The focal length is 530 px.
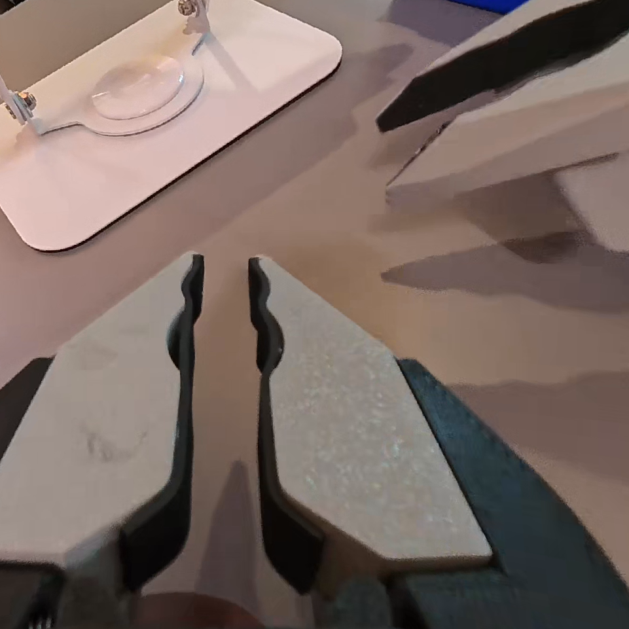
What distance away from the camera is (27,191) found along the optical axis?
28.8cm

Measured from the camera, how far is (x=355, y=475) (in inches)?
2.99

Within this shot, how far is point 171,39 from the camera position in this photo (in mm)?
353

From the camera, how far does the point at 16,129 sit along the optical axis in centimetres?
32.2

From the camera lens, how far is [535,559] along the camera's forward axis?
2.74 inches

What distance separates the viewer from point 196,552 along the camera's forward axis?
182 mm

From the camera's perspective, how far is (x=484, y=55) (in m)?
0.180

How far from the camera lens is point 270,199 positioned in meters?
0.270

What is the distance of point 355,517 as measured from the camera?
2.78 inches

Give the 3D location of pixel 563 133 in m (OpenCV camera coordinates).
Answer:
(0.057, -0.044, 0.138)

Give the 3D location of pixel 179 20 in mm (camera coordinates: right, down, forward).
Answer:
(-102, -213, 366)
